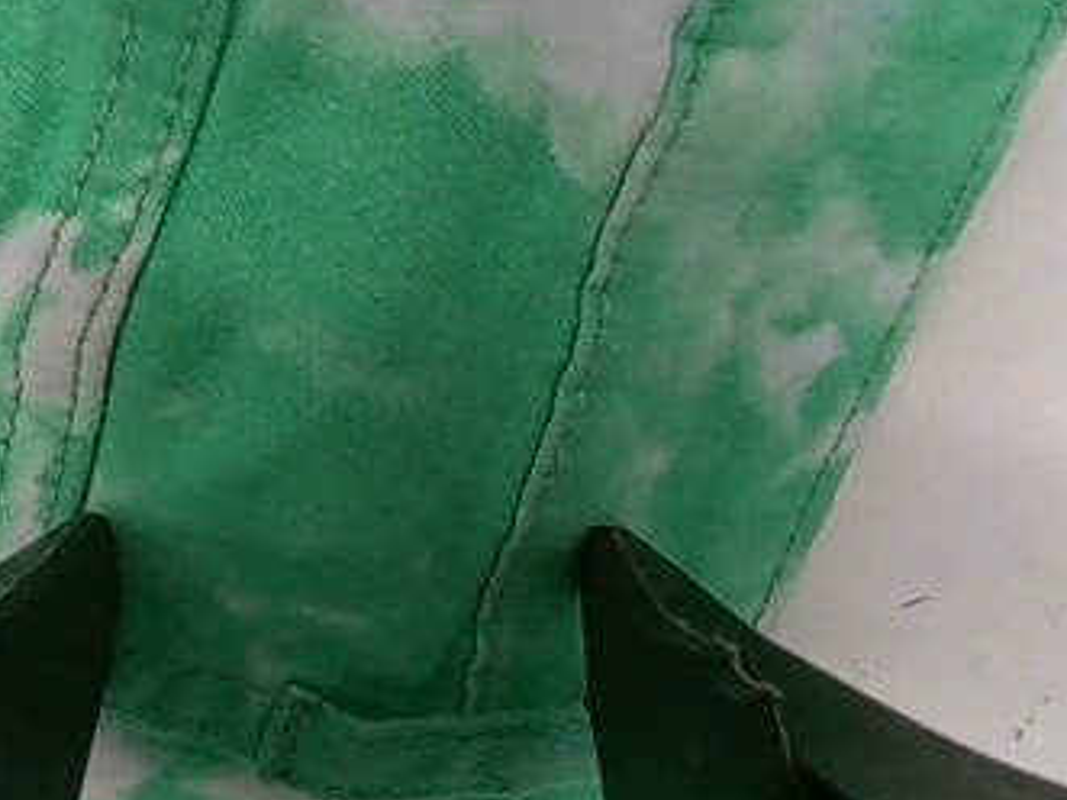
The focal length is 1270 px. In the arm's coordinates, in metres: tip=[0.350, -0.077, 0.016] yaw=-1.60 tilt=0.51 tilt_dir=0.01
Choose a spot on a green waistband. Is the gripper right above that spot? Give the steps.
Green waistband: pixel (401, 759)
Going straight down, the gripper lands at: (347, 556)
Gap right in the picture ≈ 0.007 m
Gap up in the picture ≈ -0.025 m
Picture right, in the arm's axes = (cos(yaw), sin(yaw)) = (cos(-1.60), sin(-1.60)) = (-0.029, -1.000)
Picture up, in the arm's axes = (-sin(yaw), cos(yaw)) = (1.000, -0.029)
Move = gap right · picture right + gap up · picture up = 0.007 · (-0.029, -1.000) + (-0.025) · (1.000, -0.029) = (-0.025, -0.006) m
Goal = tip + move = (0.350, -0.077) + (-0.025, -0.006) = (0.325, -0.083) m
Length of the move = √((-0.025)² + (-0.006)²) = 0.026 m
Lined up (within 0.02 m)? 0.026 ≥ 0.02, so no
